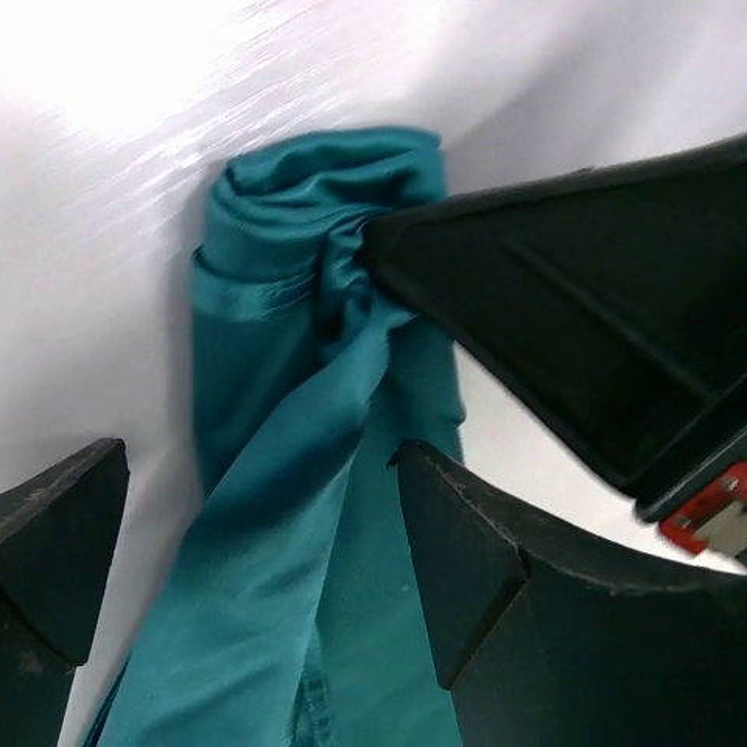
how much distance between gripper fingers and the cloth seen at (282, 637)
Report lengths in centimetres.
Around 6.1 cm to the cloth seen at (282, 637).

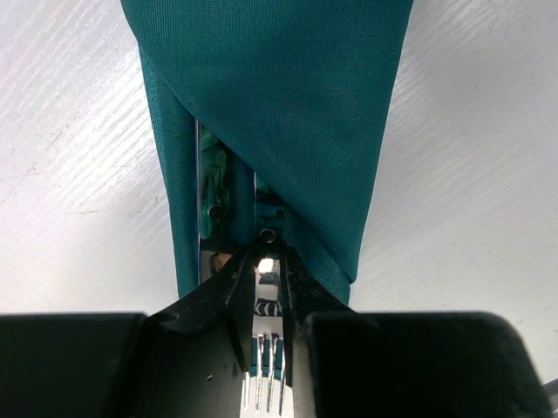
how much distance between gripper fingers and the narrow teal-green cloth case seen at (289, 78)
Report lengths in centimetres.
Around 7.3 cm to the narrow teal-green cloth case seen at (289, 78).

